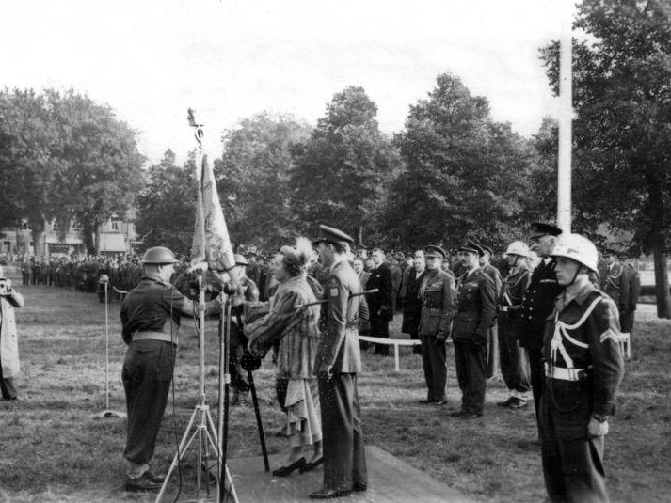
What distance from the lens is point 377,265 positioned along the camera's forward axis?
1387cm

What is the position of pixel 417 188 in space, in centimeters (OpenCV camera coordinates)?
(417, -321, 3567)

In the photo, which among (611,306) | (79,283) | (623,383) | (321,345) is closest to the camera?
(611,306)

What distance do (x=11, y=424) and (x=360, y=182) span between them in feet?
111

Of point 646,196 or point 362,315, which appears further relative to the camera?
point 646,196

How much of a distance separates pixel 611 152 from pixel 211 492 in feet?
57.3

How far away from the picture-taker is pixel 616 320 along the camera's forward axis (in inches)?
161

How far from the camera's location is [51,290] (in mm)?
35353

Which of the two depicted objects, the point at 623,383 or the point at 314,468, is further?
the point at 623,383

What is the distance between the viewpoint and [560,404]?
415cm

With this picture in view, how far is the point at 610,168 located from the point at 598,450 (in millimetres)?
17572

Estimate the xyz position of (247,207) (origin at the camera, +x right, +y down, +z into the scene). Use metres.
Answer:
(-6.25, -3.13, 49.76)

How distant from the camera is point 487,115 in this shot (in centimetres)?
3863

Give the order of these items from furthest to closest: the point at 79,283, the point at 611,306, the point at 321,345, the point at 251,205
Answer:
the point at 251,205, the point at 79,283, the point at 321,345, the point at 611,306

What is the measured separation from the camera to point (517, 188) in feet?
121

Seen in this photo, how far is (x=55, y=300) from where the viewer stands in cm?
2838

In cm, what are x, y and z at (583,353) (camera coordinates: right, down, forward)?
(145, 60, 410)

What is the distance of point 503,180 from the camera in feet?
121

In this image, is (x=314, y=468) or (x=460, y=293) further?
(x=460, y=293)

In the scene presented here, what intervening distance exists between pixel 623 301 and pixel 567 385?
10.8m

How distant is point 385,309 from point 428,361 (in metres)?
4.47

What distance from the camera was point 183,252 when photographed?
5194 cm

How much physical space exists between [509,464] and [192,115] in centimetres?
404
